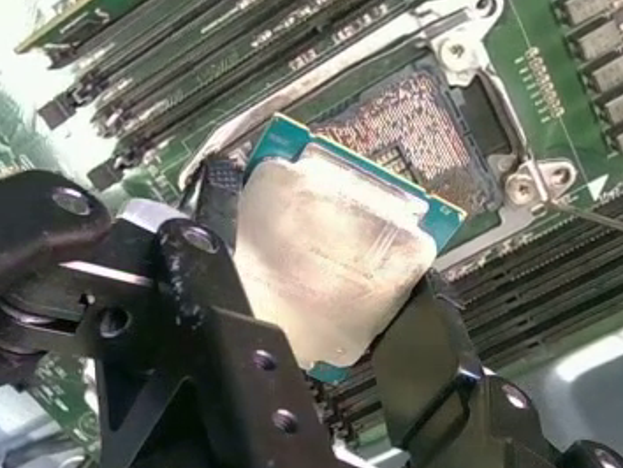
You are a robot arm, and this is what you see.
From this vantage point, how far off is the surface at x=590, y=182? Use a full sentence.
=> The estimated depth of the surface at x=590, y=182 from the camera is 8.5 inches.
Estimate the distance from the camera to the surface at x=551, y=213. Use a full sentence.
=> Measured from the camera, the surface at x=551, y=213 is 8.6 inches away.
Say how far the surface at x=551, y=213 is from the surface at x=590, y=182. Use a full sentence.
=> The real-world distance between the surface at x=551, y=213 and the surface at x=590, y=182 is approximately 0.6 inches.
Give an estimate of the distance between the surface at x=109, y=21 and the surface at x=354, y=92. Reply in plain English.
=> Straight-line distance, the surface at x=109, y=21 to the surface at x=354, y=92: 2.7 inches.
How far from the surface at x=534, y=285 is the surface at x=222, y=342? Use a full sentence.
=> Measured point to point, the surface at x=222, y=342 and the surface at x=534, y=285 are 6.5 inches apart.
Order the surface at x=444, y=287 and the surface at x=222, y=342 by distance to the camera: which is closest? Use a full sentence.
=> Of the surface at x=444, y=287 and the surface at x=222, y=342, the camera is closer to the surface at x=222, y=342.
